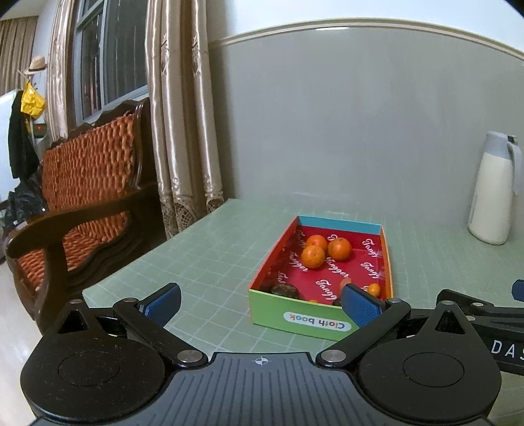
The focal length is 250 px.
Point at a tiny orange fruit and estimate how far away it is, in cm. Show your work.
Position in the image: (311, 256)
Edge pixels: (302, 251), (323, 262)
Span in the image = √((323 - 302)² + (262 - 251)²) = 24 px
Real span ≈ 3.8 cm
Depth = focal length × real span / span in the image = 250 × 3.8 / 24 = 39.6 cm
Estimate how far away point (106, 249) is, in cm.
70.2
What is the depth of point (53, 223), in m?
0.46
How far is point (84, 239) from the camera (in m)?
0.93
